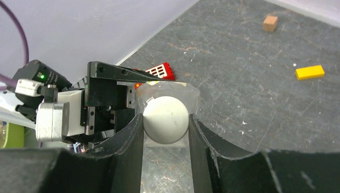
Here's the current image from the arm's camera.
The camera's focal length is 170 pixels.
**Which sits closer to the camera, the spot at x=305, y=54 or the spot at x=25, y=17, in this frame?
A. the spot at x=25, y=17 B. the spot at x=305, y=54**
B

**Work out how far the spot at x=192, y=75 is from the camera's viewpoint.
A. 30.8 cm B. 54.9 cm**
B

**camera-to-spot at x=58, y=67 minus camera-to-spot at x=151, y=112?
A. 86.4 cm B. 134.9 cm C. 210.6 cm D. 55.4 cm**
D

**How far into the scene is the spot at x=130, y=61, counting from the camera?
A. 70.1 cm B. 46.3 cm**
A

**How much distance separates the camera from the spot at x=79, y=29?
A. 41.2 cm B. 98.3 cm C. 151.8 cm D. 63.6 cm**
D

